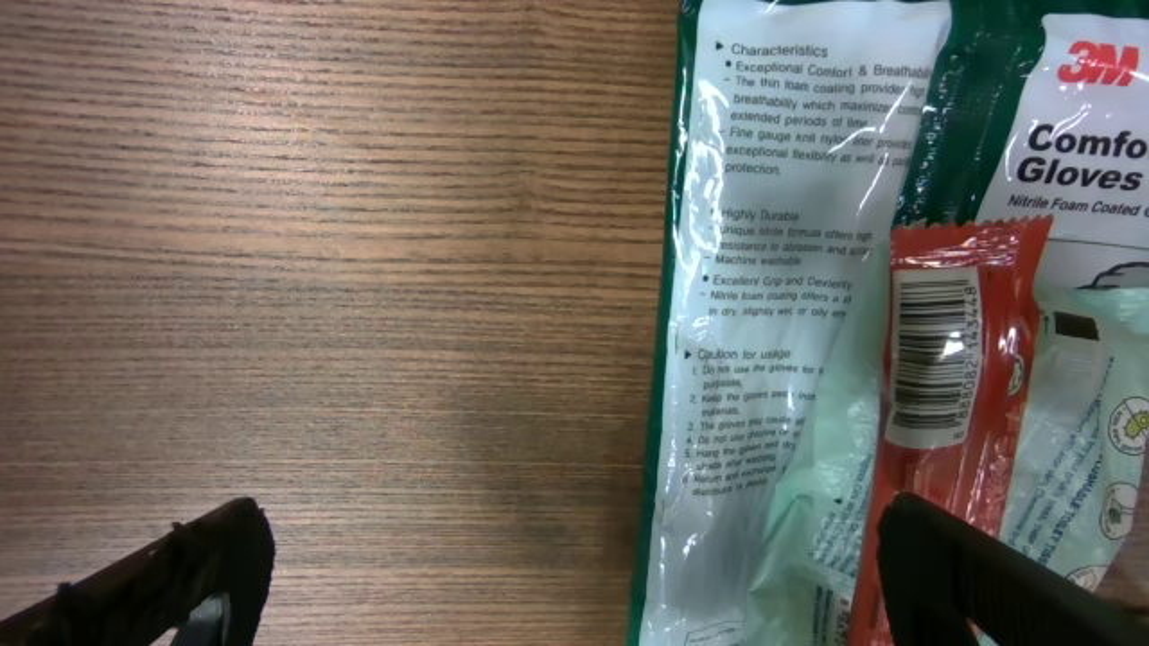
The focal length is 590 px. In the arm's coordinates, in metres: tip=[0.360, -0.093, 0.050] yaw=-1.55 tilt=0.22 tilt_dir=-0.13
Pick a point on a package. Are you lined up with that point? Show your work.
Package: at (803, 72)
Going straight down, the gripper lands at: (566, 398)
Error right in the picture ≈ 0.049 m
Error up in the picture ≈ 0.079 m
Picture right, in the arm's axes = (cos(yaw), sin(yaw)) = (cos(-1.55), sin(-1.55)) = (0.021, -1.000)
Picture up, in the arm's axes = (-sin(yaw), cos(yaw)) = (1.000, 0.021)
Move = error right × picture right + error up × picture up = 0.049 × (0.021, -1.000) + 0.079 × (1.000, 0.021) = (0.080, -0.047) m
New position = tip + move = (0.360, -0.093) + (0.080, -0.047) = (0.440, -0.140) m
Distance to move = √(0.080² + (-0.047)²) = 0.093 m
Lined up (within 0.02 m)? 0.093 ≥ 0.02, so no
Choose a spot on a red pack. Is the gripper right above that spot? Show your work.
Red pack: at (963, 268)
Going straight down, the gripper lands at: (566, 398)
Error right in the picture ≈ 0.066 m
Error up in the picture ≈ 0.043 m
Picture right, in the arm's axes = (cos(yaw), sin(yaw)) = (cos(-1.55), sin(-1.55)) = (0.021, -1.000)
Picture up, in the arm's axes = (-sin(yaw), cos(yaw)) = (1.000, 0.021)
Move = error right × picture right + error up × picture up = 0.066 × (0.021, -1.000) + 0.043 × (1.000, 0.021) = (0.044, -0.065) m
New position = tip + move = (0.360, -0.093) + (0.044, -0.065) = (0.404, -0.158) m
Distance to move = √(0.044² + (-0.065)²) = 0.078 m
Lined up (within 0.02 m)? 0.078 ≥ 0.02, so no
